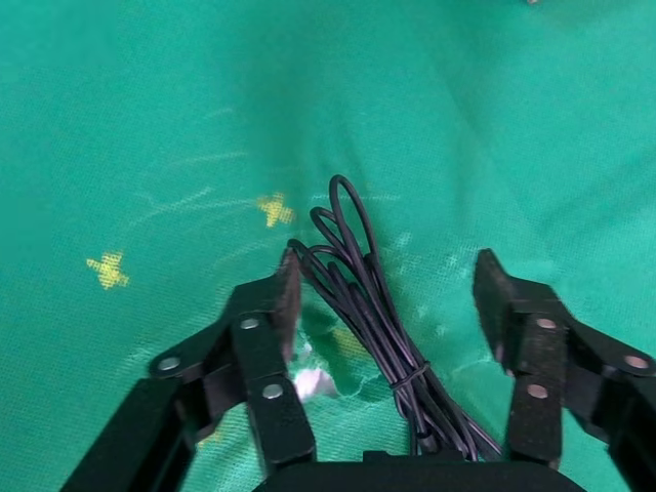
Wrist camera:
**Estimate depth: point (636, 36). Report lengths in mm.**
I'd say 219 mm.

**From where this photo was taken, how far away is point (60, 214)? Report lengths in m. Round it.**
The camera is 0.18 m from point (60, 214).

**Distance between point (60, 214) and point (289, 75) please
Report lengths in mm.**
The distance is about 108 mm.

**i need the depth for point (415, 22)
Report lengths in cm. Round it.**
Around 21 cm.

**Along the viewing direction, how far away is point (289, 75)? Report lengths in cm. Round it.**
20 cm, roughly.

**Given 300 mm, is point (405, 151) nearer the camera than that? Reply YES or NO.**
YES

